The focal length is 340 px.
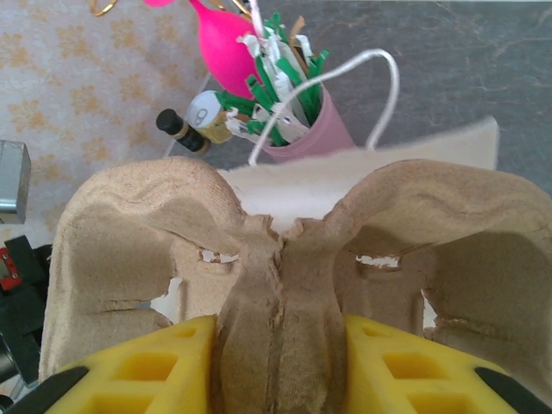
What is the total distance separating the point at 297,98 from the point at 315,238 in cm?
30.3

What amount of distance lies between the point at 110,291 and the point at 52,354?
0.086 ft

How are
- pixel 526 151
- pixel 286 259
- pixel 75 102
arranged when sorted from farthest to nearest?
pixel 75 102
pixel 526 151
pixel 286 259

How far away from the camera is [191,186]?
0.079 m

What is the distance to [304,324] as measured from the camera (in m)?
0.075

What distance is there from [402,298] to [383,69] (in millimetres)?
512

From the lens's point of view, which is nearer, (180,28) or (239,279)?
(239,279)

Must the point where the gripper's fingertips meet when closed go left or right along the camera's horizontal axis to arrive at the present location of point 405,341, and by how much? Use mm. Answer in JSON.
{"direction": "right", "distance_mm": 28}

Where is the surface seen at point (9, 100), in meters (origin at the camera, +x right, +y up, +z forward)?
(-0.412, 0.158, 0.510)

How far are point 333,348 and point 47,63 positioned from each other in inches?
25.55

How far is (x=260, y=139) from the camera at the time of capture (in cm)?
34.6

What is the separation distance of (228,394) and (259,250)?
1.28 inches

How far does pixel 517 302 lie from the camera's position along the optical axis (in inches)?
4.05

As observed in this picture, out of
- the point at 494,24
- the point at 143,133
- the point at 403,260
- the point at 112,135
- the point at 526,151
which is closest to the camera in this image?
the point at 403,260

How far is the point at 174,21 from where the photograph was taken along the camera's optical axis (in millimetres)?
687

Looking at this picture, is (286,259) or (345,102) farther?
(345,102)

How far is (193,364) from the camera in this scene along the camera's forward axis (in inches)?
2.55

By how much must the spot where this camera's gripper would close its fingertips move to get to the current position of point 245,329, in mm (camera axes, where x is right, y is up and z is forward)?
(-8, 7, -18)

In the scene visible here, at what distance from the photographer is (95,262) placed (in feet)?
0.366

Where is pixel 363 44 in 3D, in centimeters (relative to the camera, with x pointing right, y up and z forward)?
(14.3, 27.2, 57.0)

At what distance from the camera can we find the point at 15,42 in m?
0.495

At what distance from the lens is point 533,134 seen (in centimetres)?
41.5

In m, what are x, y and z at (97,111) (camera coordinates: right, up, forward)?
(-0.338, 0.172, 0.623)

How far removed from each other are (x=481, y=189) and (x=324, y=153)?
13.43 inches

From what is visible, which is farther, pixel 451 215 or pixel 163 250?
pixel 163 250

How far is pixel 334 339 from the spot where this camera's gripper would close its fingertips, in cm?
2.0

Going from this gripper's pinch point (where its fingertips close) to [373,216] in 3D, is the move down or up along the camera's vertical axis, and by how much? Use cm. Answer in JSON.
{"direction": "up", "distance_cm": 3.2}
